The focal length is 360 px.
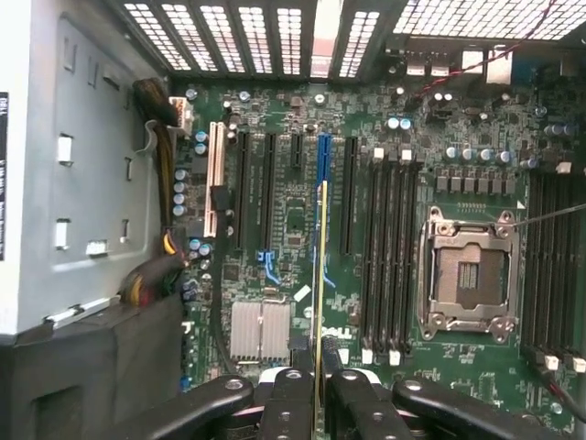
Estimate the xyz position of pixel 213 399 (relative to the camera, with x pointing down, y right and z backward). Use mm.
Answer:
(45, -20, -92)

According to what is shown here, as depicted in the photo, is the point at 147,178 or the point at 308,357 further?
the point at 147,178

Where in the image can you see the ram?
[320,275]

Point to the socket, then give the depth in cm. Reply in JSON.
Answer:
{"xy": [467, 275], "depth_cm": 27.5}

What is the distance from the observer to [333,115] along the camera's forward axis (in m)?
0.280

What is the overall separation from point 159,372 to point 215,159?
0.149 meters

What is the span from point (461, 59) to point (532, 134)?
8.5 cm

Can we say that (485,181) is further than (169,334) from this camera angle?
Yes

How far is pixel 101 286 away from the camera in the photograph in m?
0.197

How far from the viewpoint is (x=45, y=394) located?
0.144m

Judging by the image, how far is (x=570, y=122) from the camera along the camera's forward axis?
0.906 feet

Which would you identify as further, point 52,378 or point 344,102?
point 344,102

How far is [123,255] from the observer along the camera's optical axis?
221 millimetres

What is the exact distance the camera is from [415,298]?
277 millimetres

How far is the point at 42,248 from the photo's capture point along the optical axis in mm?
150

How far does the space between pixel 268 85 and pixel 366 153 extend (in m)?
0.093

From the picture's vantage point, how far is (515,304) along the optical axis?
0.904 feet

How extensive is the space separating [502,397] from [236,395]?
0.890 ft

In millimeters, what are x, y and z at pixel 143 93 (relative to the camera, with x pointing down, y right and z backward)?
(-78, -88, -213)
